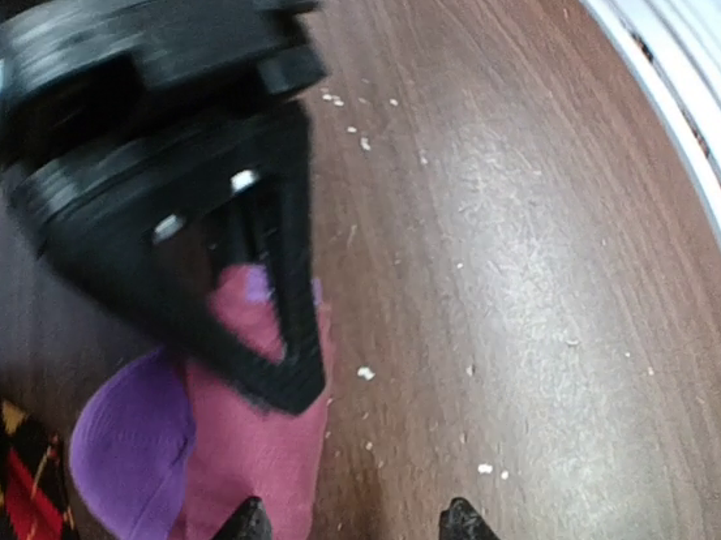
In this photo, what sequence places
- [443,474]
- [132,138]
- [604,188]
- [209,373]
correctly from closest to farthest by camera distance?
[132,138]
[209,373]
[443,474]
[604,188]

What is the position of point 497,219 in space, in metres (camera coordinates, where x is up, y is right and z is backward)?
(0.018, 0.049, -0.153)

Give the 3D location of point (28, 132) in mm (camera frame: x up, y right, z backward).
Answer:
(23, -54, -55)

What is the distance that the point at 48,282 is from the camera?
0.528 feet

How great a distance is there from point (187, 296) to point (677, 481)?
0.559 ft

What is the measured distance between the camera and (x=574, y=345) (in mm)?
137

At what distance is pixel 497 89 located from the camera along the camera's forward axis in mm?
170

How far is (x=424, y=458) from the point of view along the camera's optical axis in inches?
5.13

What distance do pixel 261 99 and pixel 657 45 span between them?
21.5 centimetres

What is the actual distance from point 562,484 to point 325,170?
141 mm

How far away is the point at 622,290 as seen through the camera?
141mm

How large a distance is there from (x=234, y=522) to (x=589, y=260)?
140 millimetres

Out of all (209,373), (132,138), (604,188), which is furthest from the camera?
(604,188)

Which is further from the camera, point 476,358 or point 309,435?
point 476,358

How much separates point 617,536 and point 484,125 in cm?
16.2

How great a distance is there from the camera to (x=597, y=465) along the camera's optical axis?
12.4 cm

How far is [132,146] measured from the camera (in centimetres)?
7.3

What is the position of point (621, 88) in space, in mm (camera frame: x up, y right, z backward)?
(85, 120, -168)

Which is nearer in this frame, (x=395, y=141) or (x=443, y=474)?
(x=443, y=474)

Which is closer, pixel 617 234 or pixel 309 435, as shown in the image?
pixel 309 435

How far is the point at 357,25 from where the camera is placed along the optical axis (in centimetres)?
18.7

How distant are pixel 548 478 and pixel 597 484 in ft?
0.063

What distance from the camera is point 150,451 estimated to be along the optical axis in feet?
0.406
